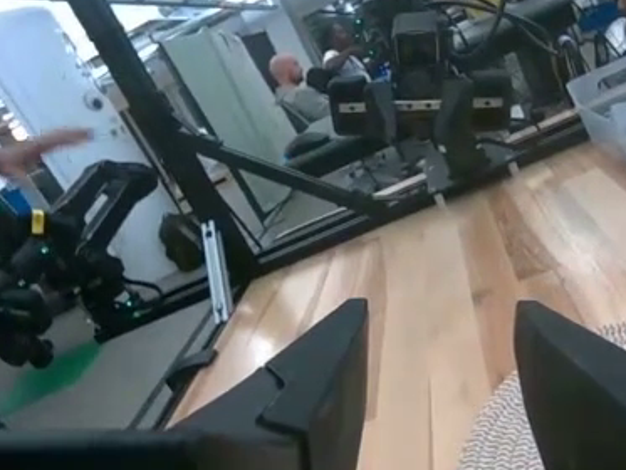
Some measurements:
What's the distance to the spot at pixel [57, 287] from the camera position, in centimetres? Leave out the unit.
86.9
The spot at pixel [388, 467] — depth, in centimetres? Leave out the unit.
34.5
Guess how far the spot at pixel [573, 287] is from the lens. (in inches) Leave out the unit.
16.2
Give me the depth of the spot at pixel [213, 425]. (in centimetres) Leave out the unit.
6.1
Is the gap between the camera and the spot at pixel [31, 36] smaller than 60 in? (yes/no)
no
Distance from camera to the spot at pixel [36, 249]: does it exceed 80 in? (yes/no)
no
